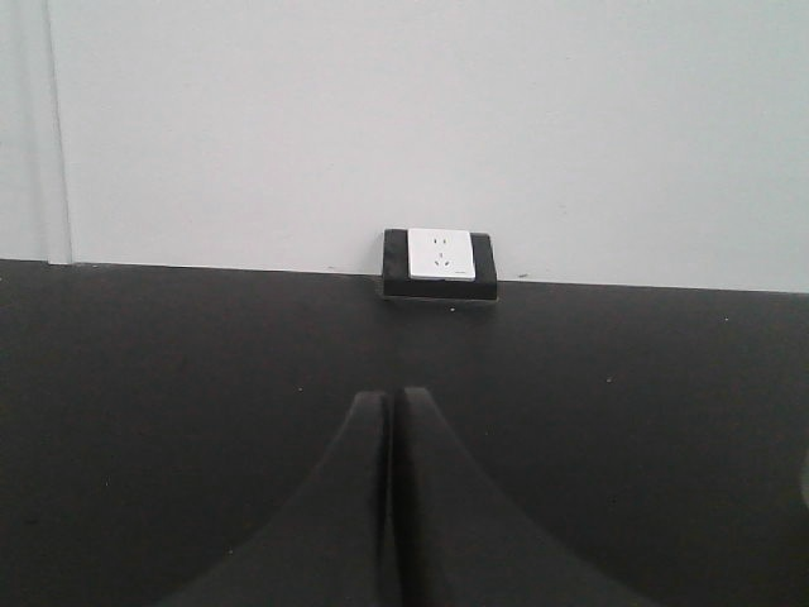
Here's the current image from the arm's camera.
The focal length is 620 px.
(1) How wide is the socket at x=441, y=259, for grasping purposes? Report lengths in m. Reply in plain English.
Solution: Approximately 0.084 m.
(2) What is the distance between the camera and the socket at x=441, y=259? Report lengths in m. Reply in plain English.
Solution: About 0.809 m.
